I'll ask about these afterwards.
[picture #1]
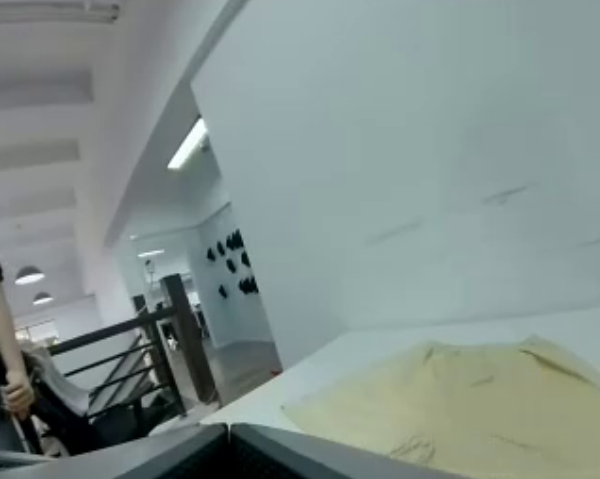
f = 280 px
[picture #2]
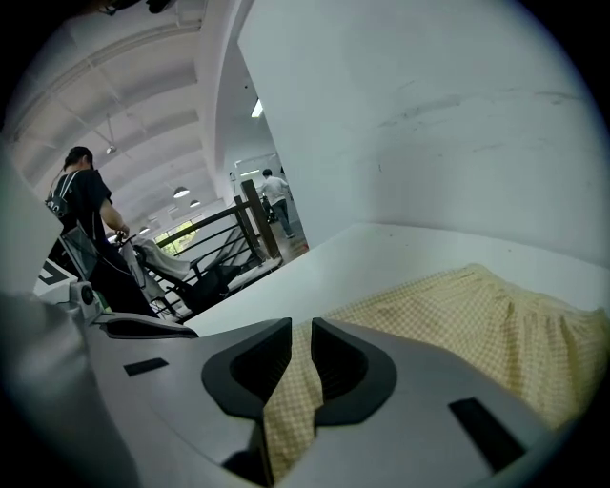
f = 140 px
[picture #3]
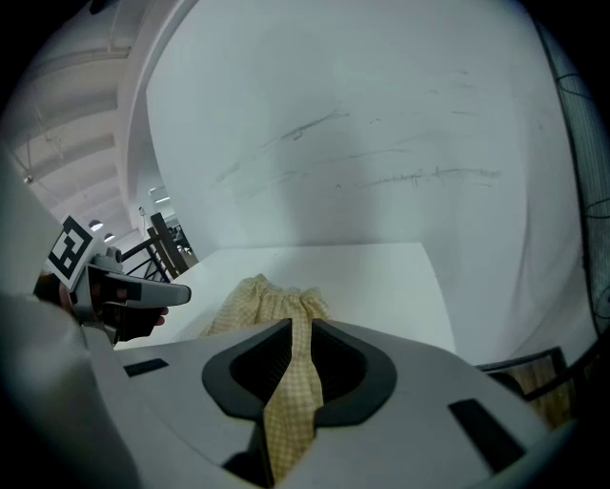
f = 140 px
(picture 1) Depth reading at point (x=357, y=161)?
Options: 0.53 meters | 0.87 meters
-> 0.87 meters
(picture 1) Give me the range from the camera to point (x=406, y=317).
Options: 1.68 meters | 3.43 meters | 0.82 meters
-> 0.82 meters
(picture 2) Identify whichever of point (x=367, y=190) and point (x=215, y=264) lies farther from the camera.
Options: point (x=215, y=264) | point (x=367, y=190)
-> point (x=215, y=264)
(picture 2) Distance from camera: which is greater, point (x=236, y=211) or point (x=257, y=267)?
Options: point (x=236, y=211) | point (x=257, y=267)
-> point (x=257, y=267)
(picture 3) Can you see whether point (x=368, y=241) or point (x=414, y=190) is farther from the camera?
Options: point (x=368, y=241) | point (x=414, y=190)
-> point (x=368, y=241)
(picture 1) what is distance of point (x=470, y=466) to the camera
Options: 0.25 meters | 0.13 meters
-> 0.25 meters
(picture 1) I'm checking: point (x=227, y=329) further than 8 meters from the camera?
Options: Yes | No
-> No
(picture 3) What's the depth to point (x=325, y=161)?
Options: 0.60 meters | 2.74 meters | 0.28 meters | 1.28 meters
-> 0.28 meters
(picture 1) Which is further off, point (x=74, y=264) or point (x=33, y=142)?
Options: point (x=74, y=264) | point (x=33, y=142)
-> point (x=74, y=264)
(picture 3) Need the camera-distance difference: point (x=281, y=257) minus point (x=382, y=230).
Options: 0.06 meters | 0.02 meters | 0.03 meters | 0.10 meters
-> 0.10 meters
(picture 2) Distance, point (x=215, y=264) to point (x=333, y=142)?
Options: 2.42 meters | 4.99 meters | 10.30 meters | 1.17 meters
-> 1.17 meters
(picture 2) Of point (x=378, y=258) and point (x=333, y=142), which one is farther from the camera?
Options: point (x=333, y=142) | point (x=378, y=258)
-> point (x=333, y=142)
